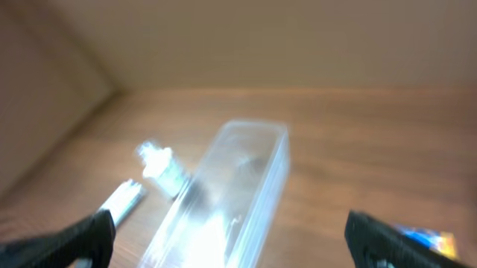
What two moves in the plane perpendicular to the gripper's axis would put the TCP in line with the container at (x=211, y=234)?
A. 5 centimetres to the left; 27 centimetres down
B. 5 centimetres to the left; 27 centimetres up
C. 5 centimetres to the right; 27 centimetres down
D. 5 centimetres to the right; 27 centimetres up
A

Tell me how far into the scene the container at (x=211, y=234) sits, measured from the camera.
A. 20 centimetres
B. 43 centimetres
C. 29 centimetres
B

